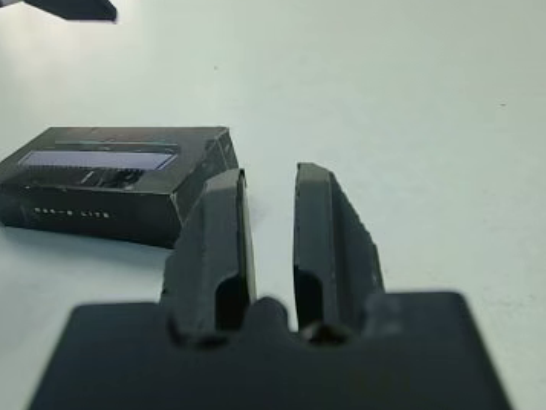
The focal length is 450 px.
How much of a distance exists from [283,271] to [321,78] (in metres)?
0.211

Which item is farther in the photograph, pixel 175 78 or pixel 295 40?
pixel 295 40

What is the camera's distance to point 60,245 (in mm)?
202

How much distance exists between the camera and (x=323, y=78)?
1.120 feet

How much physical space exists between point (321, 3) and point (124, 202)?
0.473 metres

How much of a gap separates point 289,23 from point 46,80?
258 millimetres

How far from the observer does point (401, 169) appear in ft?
0.721

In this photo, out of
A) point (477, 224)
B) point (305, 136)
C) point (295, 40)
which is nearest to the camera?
point (477, 224)

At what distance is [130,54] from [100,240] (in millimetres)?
332

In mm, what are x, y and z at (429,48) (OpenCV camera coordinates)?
(129, -130, 371)

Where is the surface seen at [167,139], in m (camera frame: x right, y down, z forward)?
(-0.049, -0.030, 0.212)

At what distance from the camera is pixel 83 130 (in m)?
0.239

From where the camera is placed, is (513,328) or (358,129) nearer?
(513,328)

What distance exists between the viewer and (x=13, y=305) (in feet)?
0.572

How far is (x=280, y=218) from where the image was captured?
20.0cm

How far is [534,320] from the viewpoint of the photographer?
138mm

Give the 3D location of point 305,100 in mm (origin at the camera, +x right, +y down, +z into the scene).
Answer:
(22, -72, 309)

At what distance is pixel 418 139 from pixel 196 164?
124 mm

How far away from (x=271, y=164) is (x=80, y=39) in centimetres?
44.9

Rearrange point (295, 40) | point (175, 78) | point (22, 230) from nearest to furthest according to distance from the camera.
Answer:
point (22, 230) < point (175, 78) < point (295, 40)

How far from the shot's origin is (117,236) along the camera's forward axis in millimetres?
197

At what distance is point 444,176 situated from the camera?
0.210 meters

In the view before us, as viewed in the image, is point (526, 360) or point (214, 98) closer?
point (526, 360)
